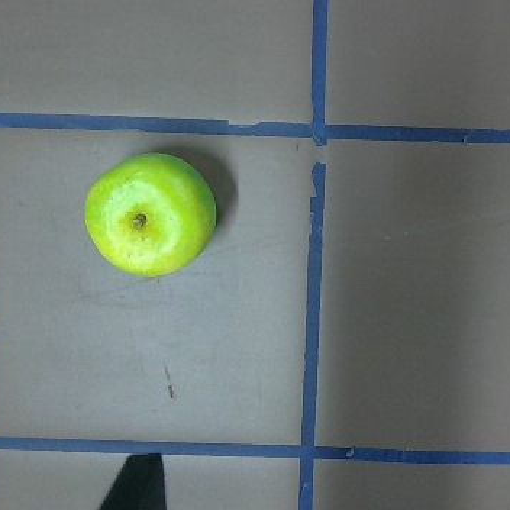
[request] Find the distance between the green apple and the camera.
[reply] 415 millimeters.
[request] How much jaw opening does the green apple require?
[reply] 79 millimeters.
